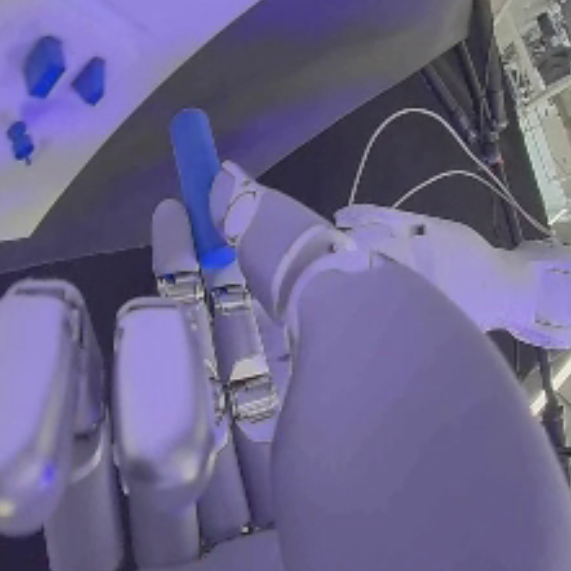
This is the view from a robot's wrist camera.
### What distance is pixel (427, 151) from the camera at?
24.3 inches

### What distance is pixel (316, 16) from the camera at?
11.5 inches

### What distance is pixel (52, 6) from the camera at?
5.4 inches

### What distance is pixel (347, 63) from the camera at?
16.6 inches

